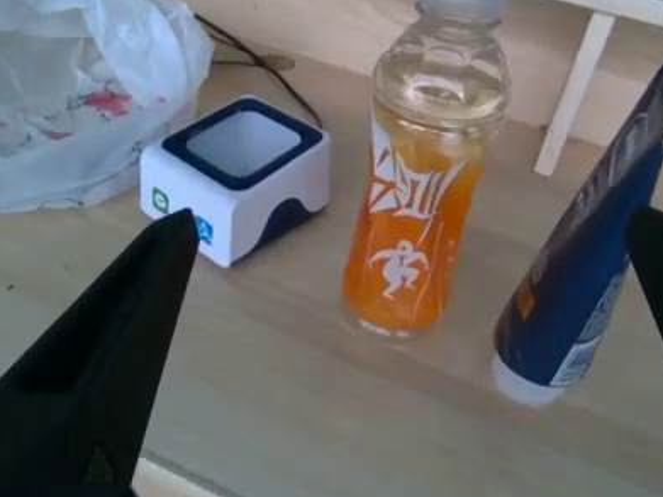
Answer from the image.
I'd like to know which is nearer the camera: pixel (618, 246) or pixel (177, 182).
pixel (618, 246)
is the camera less than 10 centimeters away from pixel (441, 26)
Reply YES or NO.
NO
how far is it pixel (618, 246) to pixel (177, 182)
Report lengths in centimeters. Just the number.
27.7
Estimate the camera's range to pixel (292, 289). Report lengths in centimeters. Just the number.
38.5
